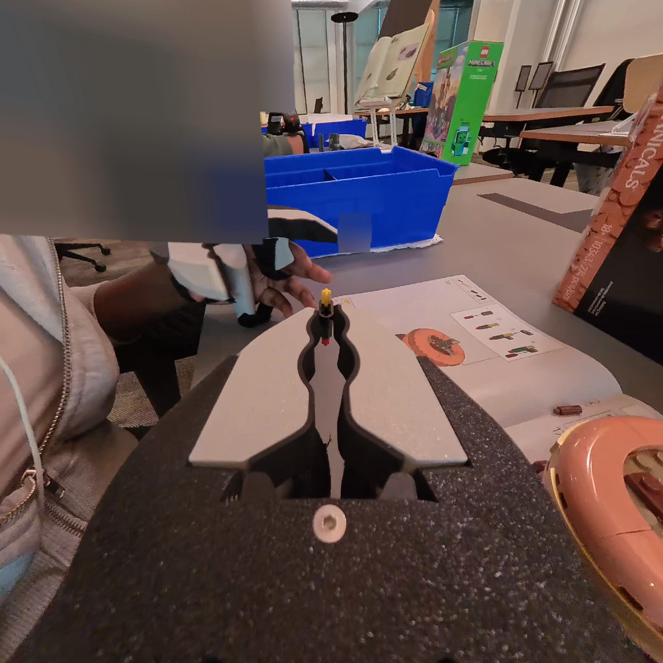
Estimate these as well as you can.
### What's the 3D distance the point at <331, 156> to the point at <499, 468>? I need it in metres. Reply in plain English.
They're about 0.568 m apart.

### Less than 0.11 m between the lens and the point at <499, 468>?
Yes.

### Depth reading at the point at <292, 167>? I need it in metres. Reply in plain English.
Close to 0.505 m.

### Nearer to camera: the point at <442, 476>, or the point at <331, 156>? Reply in plain English.
I'd say the point at <442, 476>.

### Which is closer to the camera if you compare the point at <16, 252> and the point at <514, 218>? Reply in plain English.
The point at <16, 252> is in front.

### Estimate the distance from the camera to the point at <496, 408>. I need it in metres. Reply in plain English.
Depth: 0.200 m.

### how far is it the point at <442, 476> to the point at <292, 167>
I need it in metres. Reply in plain English.
Looks like 0.561 m.

